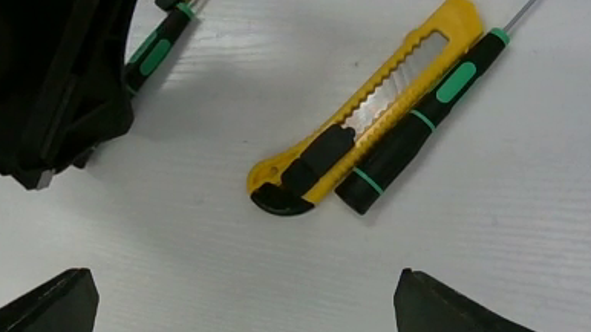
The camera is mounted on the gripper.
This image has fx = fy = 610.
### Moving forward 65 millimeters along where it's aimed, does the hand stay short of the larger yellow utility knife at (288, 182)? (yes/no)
Yes.

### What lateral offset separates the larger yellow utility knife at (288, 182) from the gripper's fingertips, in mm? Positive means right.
20

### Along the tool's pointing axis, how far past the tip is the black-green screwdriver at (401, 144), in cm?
10.1

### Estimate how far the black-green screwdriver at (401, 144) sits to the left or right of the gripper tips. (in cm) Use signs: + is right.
6.6

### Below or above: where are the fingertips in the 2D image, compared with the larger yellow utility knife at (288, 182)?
Below.

